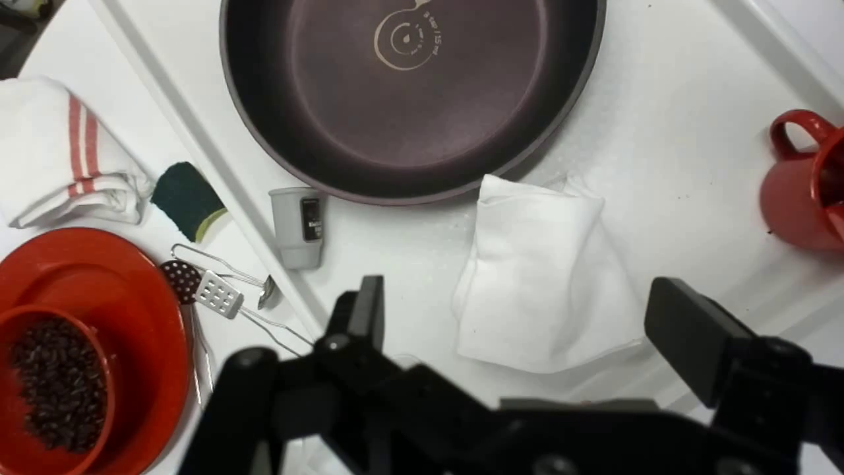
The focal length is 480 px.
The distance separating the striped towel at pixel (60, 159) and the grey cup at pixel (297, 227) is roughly 10 inches.
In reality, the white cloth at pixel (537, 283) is 5 inches wide.
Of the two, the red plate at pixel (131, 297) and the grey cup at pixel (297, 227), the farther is the red plate.
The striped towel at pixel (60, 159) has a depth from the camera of 19 inches.
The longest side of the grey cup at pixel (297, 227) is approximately 3 inches.
